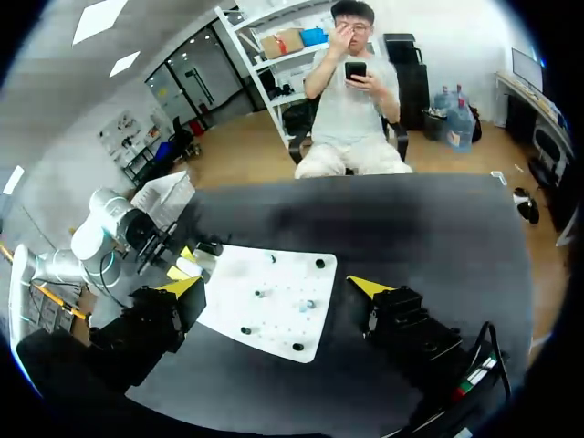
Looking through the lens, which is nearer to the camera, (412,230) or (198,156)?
(412,230)

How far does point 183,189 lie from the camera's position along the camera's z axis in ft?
1.810

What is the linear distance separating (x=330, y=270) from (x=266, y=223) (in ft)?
0.545

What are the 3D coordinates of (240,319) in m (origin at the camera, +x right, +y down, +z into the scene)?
(-0.062, 0.161, 0.255)

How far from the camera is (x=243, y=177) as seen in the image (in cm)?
202.9

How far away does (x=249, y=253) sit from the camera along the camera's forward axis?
0.335 m

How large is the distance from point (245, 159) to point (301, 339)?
2.301 metres

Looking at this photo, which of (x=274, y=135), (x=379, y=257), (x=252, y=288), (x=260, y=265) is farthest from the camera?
(x=274, y=135)

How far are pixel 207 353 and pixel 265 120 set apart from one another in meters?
3.330

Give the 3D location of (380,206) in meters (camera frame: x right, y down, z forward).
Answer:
(0.168, -0.011, 0.300)

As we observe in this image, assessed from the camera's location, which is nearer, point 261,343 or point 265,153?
point 261,343

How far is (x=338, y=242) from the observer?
0.291 metres

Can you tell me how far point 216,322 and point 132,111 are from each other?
5098 mm

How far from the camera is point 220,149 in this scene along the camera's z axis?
114.34 inches

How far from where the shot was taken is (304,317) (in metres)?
0.229

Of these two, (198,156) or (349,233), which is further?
(198,156)

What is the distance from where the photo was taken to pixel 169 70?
297.3 cm

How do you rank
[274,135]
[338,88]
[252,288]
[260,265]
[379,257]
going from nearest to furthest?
[379,257] → [252,288] → [260,265] → [338,88] → [274,135]

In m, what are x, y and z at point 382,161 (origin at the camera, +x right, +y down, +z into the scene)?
(0.352, -0.178, 0.592)

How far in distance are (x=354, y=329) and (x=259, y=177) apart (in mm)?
1803

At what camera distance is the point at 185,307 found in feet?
0.255

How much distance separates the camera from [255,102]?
352.3cm

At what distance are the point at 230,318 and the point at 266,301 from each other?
0.068m
